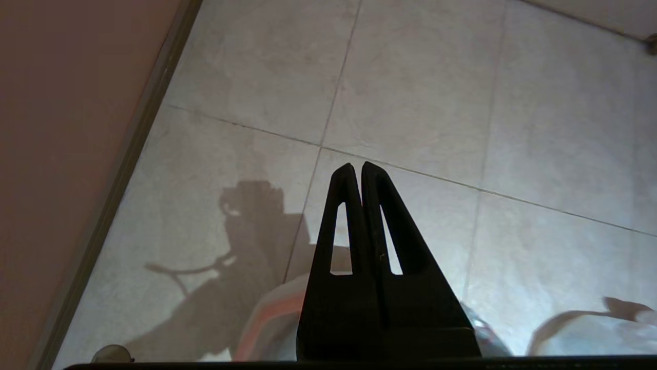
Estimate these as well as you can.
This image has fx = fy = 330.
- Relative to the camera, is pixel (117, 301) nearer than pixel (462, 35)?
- yes
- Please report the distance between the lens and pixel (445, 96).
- 675 millimetres
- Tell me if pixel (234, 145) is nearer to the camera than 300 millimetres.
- no
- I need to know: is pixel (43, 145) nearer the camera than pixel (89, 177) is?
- yes
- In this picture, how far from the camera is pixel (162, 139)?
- 622 millimetres
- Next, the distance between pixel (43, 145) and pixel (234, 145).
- 282 millimetres
